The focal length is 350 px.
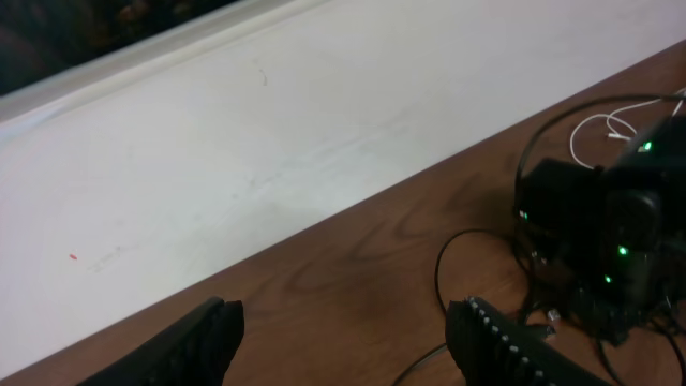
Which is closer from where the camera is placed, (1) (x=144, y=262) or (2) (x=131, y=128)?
(2) (x=131, y=128)

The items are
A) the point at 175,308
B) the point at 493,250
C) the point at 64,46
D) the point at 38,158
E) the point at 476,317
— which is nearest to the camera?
the point at 476,317

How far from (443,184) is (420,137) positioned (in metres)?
0.098

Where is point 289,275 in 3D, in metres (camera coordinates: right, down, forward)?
(-0.095, 0.140, 0.597)

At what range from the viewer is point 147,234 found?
531mm

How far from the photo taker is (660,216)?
23.3 centimetres

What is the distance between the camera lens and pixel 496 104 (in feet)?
2.153

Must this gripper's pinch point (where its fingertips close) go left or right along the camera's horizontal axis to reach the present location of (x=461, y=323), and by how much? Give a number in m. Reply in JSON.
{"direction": "right", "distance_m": 0.032}

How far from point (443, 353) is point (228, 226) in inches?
14.96

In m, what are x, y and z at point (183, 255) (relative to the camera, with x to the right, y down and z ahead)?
(-0.272, 0.105, 0.584)

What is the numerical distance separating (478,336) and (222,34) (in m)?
0.436

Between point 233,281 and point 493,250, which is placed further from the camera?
point 233,281

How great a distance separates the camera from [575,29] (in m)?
0.617

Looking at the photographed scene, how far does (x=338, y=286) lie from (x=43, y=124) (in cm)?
43.6

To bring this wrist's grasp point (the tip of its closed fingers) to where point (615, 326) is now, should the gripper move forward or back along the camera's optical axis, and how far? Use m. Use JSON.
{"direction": "forward", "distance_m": 0.236}

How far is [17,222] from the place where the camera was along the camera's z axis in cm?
44.4

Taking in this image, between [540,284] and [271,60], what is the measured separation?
1.559ft

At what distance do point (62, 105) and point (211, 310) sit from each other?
1.462ft

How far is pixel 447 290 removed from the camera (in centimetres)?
51.3

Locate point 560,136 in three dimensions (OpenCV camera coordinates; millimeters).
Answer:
(409, -108, 660)

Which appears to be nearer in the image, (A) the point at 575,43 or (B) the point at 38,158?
(B) the point at 38,158

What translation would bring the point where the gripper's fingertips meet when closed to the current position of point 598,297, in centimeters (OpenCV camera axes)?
(25.3, 7.0, 24.9)

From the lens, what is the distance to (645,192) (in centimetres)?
23.4

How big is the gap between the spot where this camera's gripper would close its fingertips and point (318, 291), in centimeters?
48.6

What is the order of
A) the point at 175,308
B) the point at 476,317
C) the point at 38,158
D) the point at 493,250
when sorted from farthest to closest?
the point at 175,308 > the point at 493,250 > the point at 38,158 > the point at 476,317

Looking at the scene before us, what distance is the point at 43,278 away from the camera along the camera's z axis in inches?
19.98

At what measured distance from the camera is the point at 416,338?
47.7 cm
